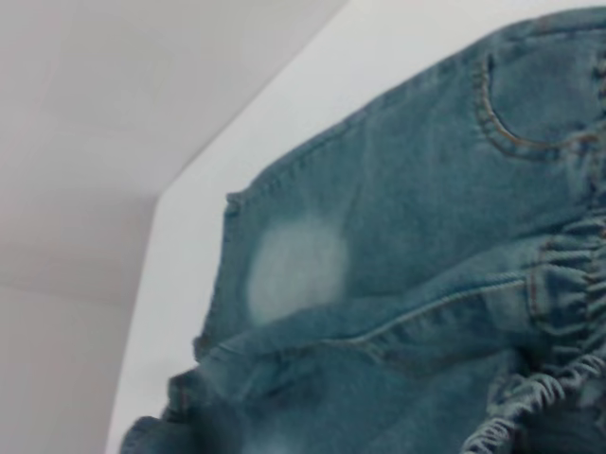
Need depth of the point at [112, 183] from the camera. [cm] 93.8 cm
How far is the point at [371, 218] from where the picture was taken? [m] 0.388 m
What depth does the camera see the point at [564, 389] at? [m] 0.224 m
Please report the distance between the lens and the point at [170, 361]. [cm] 69.1 cm
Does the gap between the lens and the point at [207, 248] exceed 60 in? No
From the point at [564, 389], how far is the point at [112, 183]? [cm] 83.9 cm
